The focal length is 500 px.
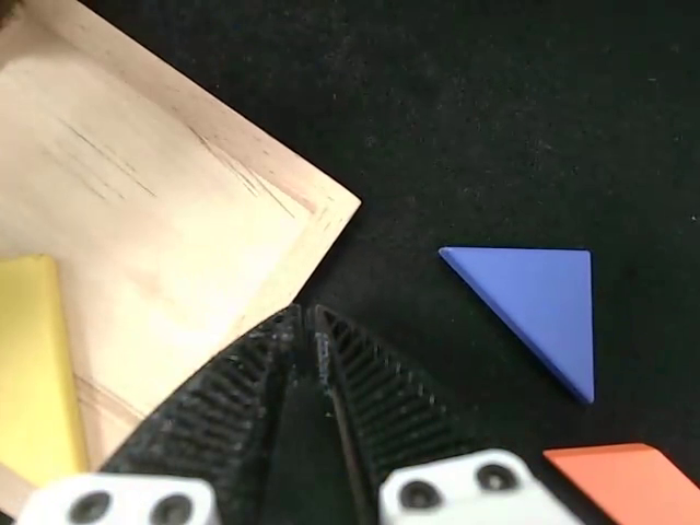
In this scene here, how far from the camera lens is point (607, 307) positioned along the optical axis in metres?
0.17

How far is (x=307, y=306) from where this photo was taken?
15.1 centimetres

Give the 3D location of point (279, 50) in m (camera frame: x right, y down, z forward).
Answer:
(-0.021, -0.065, 0.159)

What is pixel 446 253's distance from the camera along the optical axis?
0.15 m

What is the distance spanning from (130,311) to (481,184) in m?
0.12

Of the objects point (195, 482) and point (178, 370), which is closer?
point (195, 482)

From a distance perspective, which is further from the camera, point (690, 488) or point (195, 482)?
point (690, 488)

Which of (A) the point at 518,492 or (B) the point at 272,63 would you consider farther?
(B) the point at 272,63

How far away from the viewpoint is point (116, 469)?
81 millimetres

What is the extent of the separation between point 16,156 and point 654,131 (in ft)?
0.67

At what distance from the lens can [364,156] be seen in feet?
0.52

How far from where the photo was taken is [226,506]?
7.5 cm

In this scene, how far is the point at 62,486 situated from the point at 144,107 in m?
0.11

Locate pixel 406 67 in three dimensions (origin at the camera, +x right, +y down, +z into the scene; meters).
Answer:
(0.021, -0.062, 0.164)

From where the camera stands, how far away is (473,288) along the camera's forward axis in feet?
0.52

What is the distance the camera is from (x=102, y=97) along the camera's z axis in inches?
5.79

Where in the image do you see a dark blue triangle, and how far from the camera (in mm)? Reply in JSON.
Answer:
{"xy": [535, 301], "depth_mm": 153}

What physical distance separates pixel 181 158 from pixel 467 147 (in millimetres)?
91
